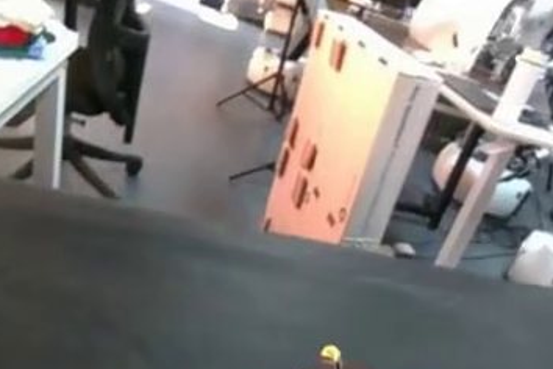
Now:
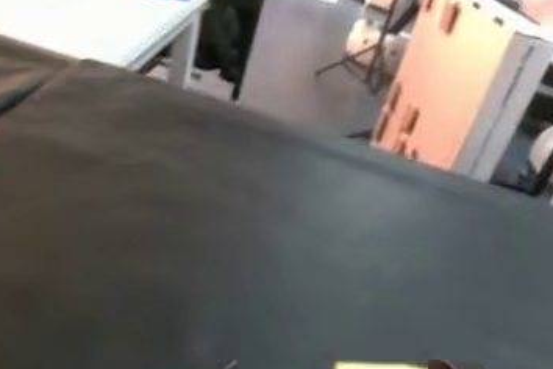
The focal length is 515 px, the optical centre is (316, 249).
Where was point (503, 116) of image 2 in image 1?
[397, 153]
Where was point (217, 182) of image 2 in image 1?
[53, 309]
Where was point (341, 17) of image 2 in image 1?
[241, 45]
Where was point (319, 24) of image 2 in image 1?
[218, 52]
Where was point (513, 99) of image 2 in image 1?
[404, 136]
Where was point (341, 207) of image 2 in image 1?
[208, 316]
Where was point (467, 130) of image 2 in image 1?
[364, 169]
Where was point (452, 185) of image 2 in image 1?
[337, 262]
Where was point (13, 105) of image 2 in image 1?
out of view
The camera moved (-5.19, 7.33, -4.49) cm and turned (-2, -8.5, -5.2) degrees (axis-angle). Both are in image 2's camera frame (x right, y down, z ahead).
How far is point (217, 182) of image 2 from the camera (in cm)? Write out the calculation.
In image 1: (53, 309)
Lens distortion: small
Without the rotation = (53, 309) rotated by (2, 8.5, 5.2) degrees = (140, 269)
Parallax in y = 269 − 182 = 87 px
Pixels from centre = 269 − 249 = 20 px
Depth = (focal length × move down − pixels from centre × move ahead) / parallax = (515 × 7.33 − 20 × (-4.49)) / 87 = (3774.95 − (-89.8)) / 87 = 3864.75 / 87 = 44.4 cm
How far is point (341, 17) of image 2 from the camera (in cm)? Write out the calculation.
In image 1: (241, 45)
Lens distortion: small
Without the rotation = (241, 45) rotated by (2, 8.5, 5.2) degrees = (337, 23)
Parallax in y = 23 − 17 = 6 px, too small to triangulate
Depth by eye ≈ 475.2 cm
